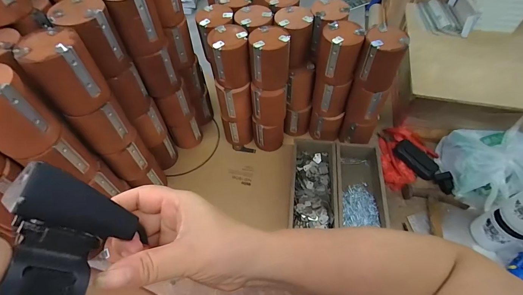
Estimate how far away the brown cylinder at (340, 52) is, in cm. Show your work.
Edge pixels: (348, 20), (328, 84)
True size ≈ 13.8 cm
Size in the image = √((348 − 328)² + (84 − 20)²) = 67 px
Focal length ≈ 280 px
Distance = focal length × true size / size in the image = 280 × 13.8 / 67 = 57.7 cm
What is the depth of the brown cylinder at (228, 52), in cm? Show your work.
Edge pixels: (227, 24), (230, 89)
True size ≈ 13.3 cm
Size in the image = √((230 − 227)² + (89 − 24)²) = 65 px
Distance = focal length × true size / size in the image = 280 × 13.3 / 65 = 57.3 cm
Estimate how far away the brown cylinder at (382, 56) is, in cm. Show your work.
Edge pixels: (392, 27), (371, 92)
True size ≈ 13.8 cm
Size in the image = √((392 − 371)² + (92 − 27)²) = 68 px
Distance = focal length × true size / size in the image = 280 × 13.8 / 68 = 56.8 cm
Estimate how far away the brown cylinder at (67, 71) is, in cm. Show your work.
Edge pixels: (32, 32), (92, 112)
True size ≈ 14.4 cm
Size in the image = √((92 − 32)² + (112 − 32)²) = 100 px
Distance = focal length × true size / size in the image = 280 × 14.4 / 100 = 40.3 cm
